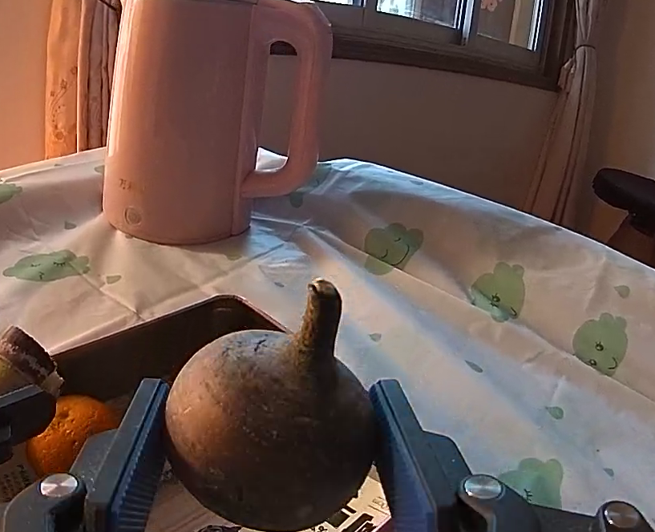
Operator: Quick one: how much further out is the surface at (539, 6) than the surface at (198, 191)?
A) 89.9 cm
B) 147.9 cm
Robot: B) 147.9 cm
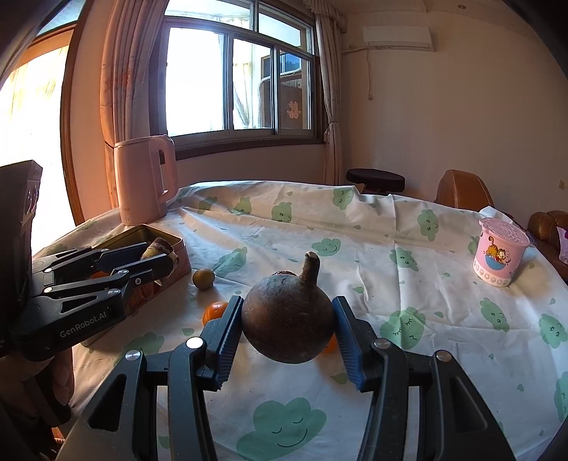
Operator: Quick one: how much further out is the surface at (312, 91) than the surface at (419, 212)?
A) 154.7 cm
B) 694.0 cm
C) 1469.8 cm
D) 327.7 cm
Robot: A) 154.7 cm
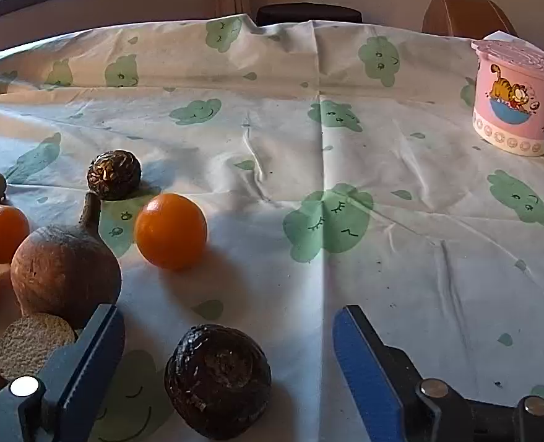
Operator: Quick one: how much further out is the surface at (16, 134) than the surface at (539, 306)?
A) 9.2 cm
B) 5.9 cm
C) 22.6 cm
D) 14.4 cm
Robot: D) 14.4 cm
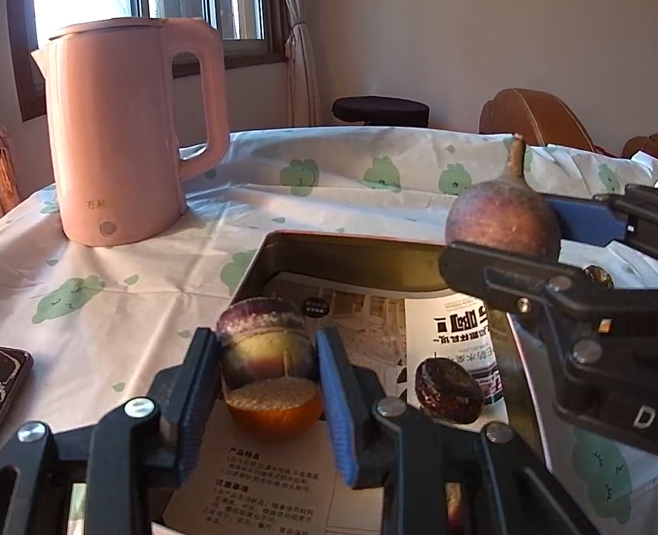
Operator: Quick one: how much further out is the surface at (278, 64) than the surface at (546, 402)?
A) 184.1 cm
B) 292.7 cm
Robot: A) 184.1 cm
